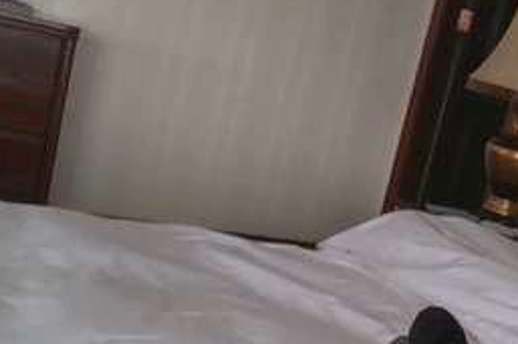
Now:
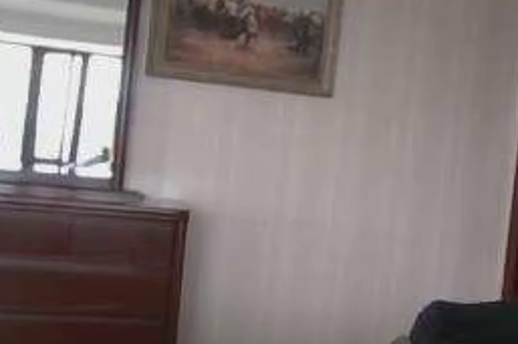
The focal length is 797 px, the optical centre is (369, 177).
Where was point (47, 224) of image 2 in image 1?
out of view
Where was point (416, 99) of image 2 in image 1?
out of view
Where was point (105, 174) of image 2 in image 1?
out of view
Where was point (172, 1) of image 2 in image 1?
out of view
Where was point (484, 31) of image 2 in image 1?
out of view
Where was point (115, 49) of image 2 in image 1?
out of view
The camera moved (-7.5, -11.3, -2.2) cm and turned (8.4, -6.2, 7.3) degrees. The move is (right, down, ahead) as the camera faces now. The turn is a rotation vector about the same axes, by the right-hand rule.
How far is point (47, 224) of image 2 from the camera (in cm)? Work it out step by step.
Same point in image 1: out of view, so can't triangulate
Estimated depth ≈ 272.4 cm
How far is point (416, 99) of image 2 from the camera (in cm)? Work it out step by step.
Same point in image 1: out of view, so can't triangulate
Estimated depth ≈ 364.7 cm
